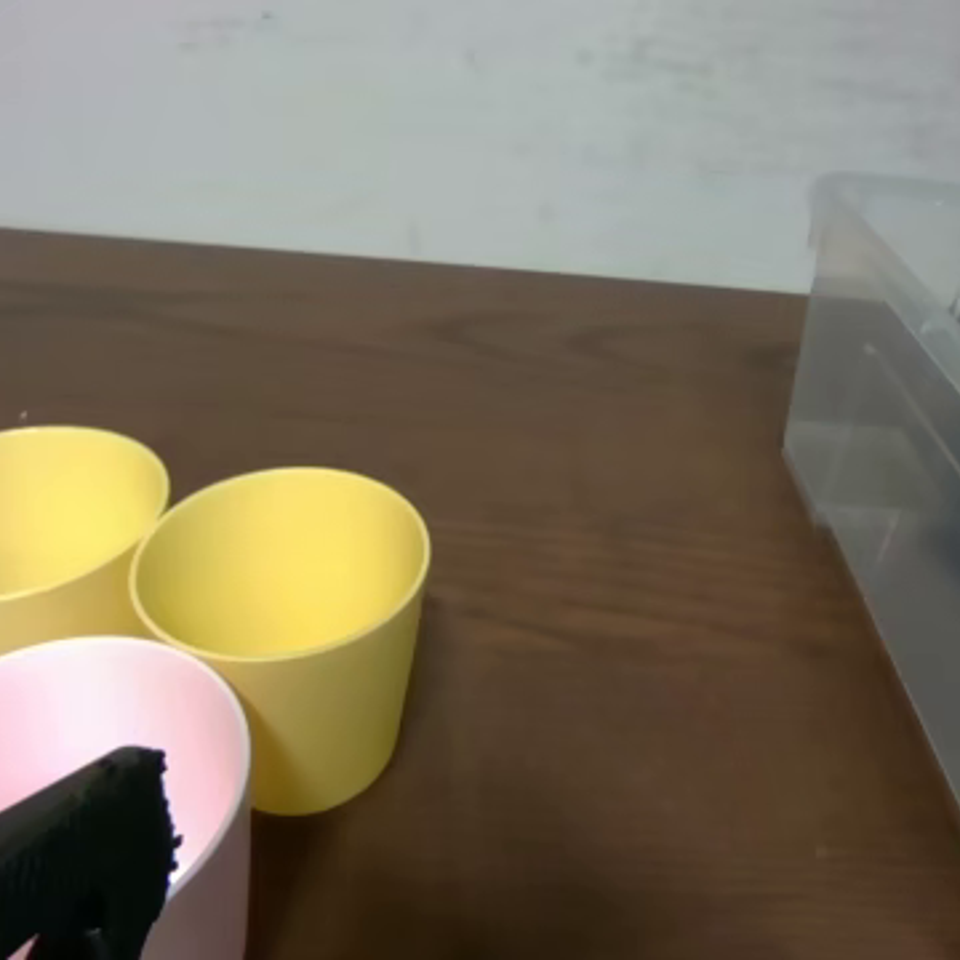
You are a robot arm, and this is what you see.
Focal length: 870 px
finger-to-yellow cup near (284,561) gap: 7.9 inches
